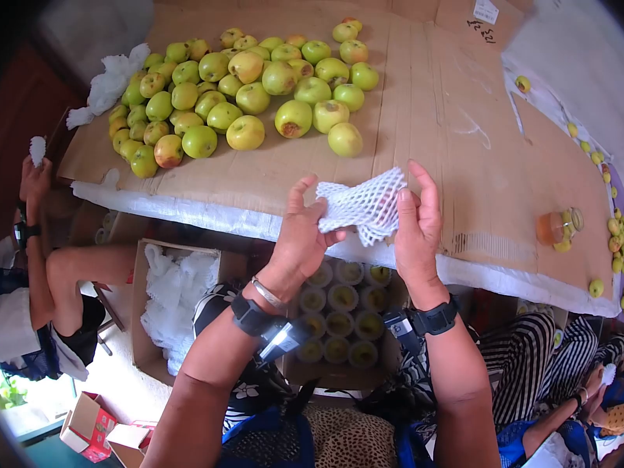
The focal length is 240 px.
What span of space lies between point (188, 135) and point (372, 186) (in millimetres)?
319

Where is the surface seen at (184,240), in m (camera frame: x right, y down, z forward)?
(-0.449, 0.020, 0.757)

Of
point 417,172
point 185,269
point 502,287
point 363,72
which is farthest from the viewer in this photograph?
point 185,269

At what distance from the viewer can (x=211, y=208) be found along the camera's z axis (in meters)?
0.377

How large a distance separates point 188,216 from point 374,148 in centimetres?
34.6

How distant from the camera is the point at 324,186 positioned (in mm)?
318

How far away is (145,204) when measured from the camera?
0.384m

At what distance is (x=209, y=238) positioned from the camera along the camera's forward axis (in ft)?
2.441

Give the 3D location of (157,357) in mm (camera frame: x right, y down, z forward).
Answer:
(-530, 410, 606)

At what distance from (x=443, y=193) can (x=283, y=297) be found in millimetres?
316

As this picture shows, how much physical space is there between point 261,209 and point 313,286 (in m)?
0.348

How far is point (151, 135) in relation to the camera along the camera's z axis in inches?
14.34

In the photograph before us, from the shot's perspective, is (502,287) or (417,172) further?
(502,287)

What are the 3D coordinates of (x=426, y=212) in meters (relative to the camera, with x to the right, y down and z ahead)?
(0.126, -0.025, 0.242)

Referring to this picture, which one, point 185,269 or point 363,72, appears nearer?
point 363,72

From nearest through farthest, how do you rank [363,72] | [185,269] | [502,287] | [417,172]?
[417,172] < [502,287] < [363,72] < [185,269]

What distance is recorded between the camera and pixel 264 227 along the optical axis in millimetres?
370

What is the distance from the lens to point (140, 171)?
0.352 meters

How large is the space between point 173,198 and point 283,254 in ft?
0.881

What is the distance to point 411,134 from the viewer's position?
1.313 feet

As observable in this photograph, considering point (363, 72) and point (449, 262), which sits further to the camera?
point (363, 72)

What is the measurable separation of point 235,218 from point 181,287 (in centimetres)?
32.0

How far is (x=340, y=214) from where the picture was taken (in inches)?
10.42
